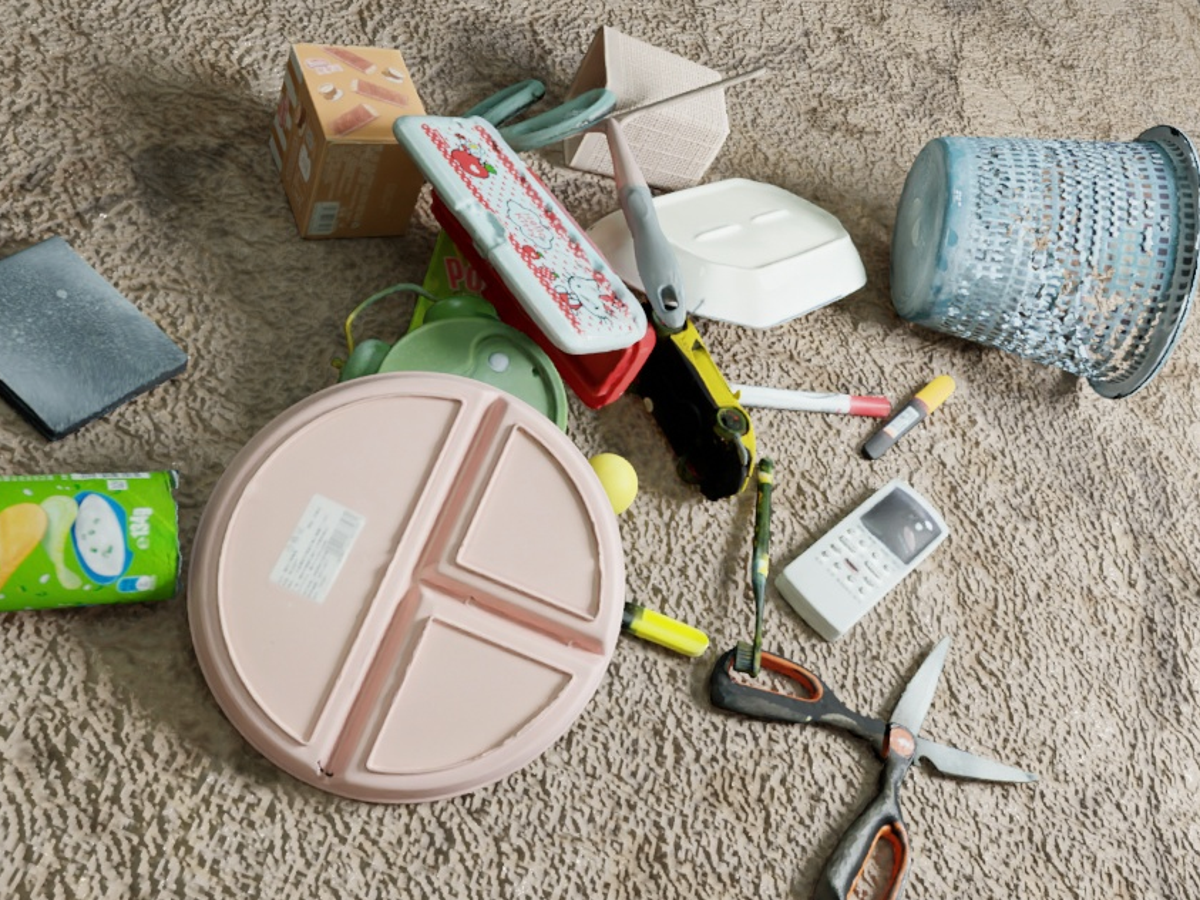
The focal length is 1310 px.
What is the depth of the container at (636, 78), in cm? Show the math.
Opposite edges: (569, 86), (721, 149)
Physical span across the line of sight ≈ 13.3 cm
Apparent span = √((721 - 569)² + (149 - 86)²) = 165 px
Depth = focal length × physical span / apparent span = 1310 × 13.3 / 165 = 105.6 cm
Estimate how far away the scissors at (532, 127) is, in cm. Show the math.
Opposite edges: (461, 115), (616, 99)
Physical span across the line of sight ≈ 11.7 cm
Apparent span = √((616 - 461)² + (115 - 99)²) = 156 px
Depth = focal length × physical span / apparent span = 1310 × 11.7 / 156 = 98.2 cm
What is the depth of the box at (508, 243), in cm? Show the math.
Opposite edges: (413, 115), (628, 387)
Physical span across the line of sight ≈ 22.1 cm
Apparent span = √((628 - 413)² + (387 - 115)²) = 347 px
Depth = focal length × physical span / apparent span = 1310 × 22.1 / 347 = 83.4 cm
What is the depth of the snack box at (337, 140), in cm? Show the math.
Opposite edges: (347, 46), (347, 237)
Physical span across the line of sight ≈ 13.1 cm
Apparent span = 237 - 46 = 191 px
Depth = focal length × physical span / apparent span = 1310 × 13.1 / 191 = 89.8 cm
